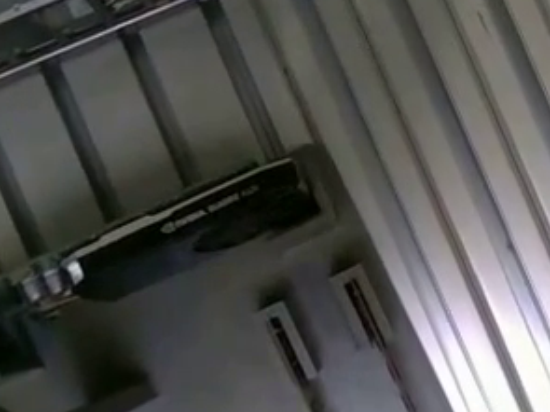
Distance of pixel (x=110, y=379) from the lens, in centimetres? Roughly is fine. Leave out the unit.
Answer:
33
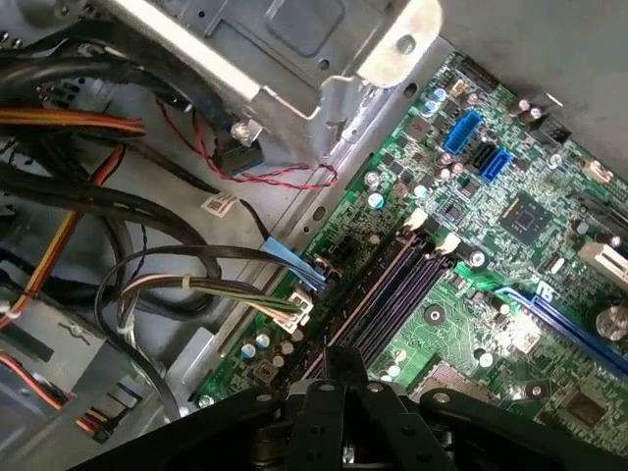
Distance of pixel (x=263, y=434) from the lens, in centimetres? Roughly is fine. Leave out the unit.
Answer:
10
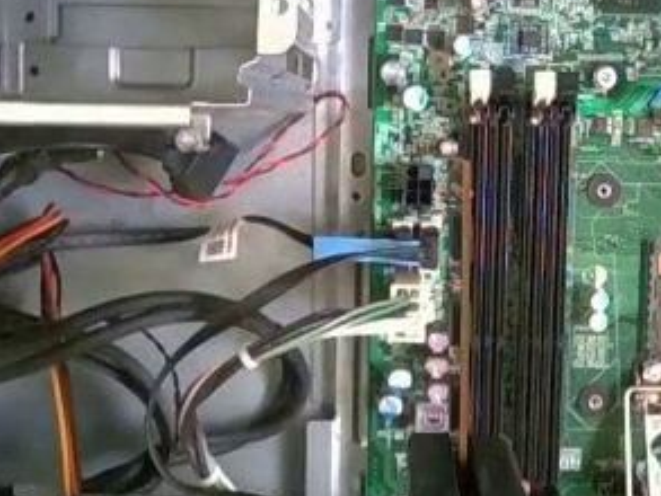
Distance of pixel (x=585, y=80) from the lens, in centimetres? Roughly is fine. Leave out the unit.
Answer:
30
